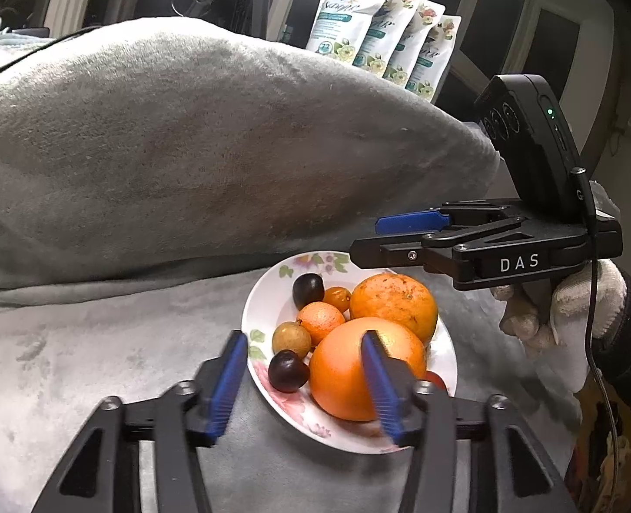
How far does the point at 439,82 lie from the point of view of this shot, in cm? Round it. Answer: Around 39 cm.
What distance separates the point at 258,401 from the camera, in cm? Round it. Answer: Roughly 16 cm from the viewpoint.
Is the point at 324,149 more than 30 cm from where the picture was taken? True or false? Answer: False.
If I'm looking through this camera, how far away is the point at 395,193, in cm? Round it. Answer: 28 cm.
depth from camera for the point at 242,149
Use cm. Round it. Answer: About 16 cm from the camera.
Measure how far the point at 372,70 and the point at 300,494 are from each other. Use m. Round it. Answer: That's roughly 0.51 m.
